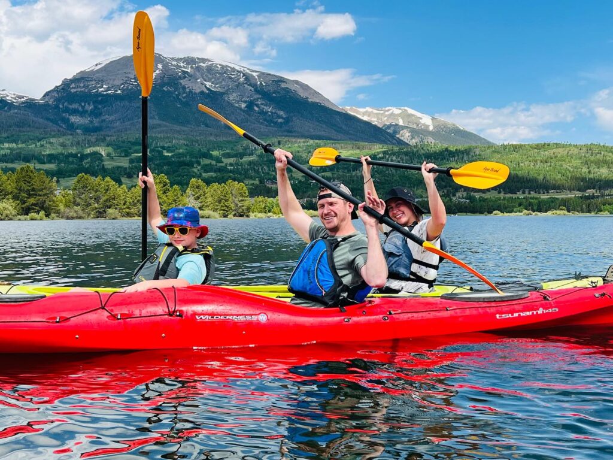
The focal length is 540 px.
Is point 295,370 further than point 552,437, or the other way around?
point 295,370

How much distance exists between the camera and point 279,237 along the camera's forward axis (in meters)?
44.2

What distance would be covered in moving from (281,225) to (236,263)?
47.7 metres

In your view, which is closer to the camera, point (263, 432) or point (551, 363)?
point (263, 432)

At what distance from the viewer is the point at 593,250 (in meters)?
32.6

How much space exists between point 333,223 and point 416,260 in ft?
7.74

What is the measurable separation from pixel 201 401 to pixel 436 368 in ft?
9.92

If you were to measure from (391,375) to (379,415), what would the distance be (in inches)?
56.3

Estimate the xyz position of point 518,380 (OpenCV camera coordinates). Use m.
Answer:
(2.48, 1.76, 6.33)

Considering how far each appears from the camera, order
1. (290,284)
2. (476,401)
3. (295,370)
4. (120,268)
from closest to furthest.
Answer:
(476,401) → (295,370) → (290,284) → (120,268)

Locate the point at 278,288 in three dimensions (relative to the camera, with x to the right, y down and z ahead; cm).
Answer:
(-49, 102, 938)

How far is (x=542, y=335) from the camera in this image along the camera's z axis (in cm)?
893

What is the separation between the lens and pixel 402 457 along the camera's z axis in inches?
166

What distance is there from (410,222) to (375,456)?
4688mm

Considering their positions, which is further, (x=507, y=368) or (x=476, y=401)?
(x=507, y=368)

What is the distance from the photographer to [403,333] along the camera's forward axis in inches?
319

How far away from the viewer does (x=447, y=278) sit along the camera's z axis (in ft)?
63.0

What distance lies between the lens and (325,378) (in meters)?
6.30

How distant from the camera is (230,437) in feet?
15.0

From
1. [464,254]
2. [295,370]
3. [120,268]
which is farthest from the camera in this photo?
[464,254]

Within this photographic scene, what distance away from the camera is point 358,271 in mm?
6797

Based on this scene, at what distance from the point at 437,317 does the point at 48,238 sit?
38193 millimetres

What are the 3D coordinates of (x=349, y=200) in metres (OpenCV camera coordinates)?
(0.55, -0.37, 6.84)
